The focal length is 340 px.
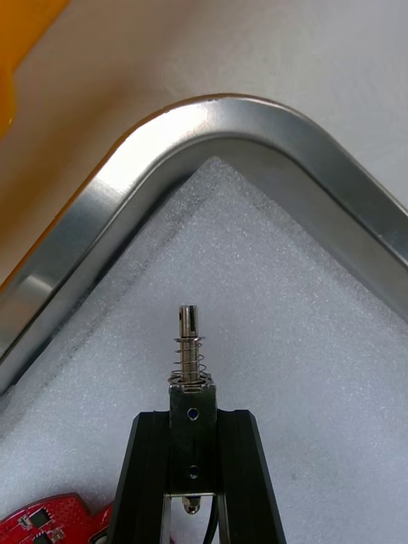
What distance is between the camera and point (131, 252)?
11.2 cm

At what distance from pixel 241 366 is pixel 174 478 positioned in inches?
1.70

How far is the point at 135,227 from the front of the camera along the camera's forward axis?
0.10 metres

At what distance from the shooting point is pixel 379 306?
0.12m

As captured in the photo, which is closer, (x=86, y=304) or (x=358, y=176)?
(x=358, y=176)

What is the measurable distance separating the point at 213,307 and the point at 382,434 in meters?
0.09

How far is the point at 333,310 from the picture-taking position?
0.12 meters

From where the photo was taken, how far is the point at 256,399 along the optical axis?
123mm

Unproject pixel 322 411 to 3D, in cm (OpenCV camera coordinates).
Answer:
(4.8, 5.6, 12.6)

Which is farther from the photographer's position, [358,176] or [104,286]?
[104,286]

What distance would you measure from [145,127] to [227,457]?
8.4 cm

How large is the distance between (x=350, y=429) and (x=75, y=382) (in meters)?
0.10

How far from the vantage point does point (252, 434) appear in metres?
0.09

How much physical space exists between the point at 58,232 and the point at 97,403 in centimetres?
6.7

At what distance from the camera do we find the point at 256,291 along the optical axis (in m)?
0.12

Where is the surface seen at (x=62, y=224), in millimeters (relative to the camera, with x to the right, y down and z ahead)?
(-33, -10, 83)

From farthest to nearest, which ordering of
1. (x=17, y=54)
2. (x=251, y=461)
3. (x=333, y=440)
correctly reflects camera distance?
(x=333, y=440)
(x=17, y=54)
(x=251, y=461)

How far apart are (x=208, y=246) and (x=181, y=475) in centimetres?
6.8

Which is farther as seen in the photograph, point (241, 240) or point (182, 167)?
point (241, 240)

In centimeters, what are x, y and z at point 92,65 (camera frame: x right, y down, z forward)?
(-3.3, -6.4, 10.6)

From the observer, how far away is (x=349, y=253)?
109 mm

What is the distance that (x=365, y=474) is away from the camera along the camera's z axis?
131mm

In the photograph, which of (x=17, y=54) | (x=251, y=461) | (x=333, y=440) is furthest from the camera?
(x=333, y=440)
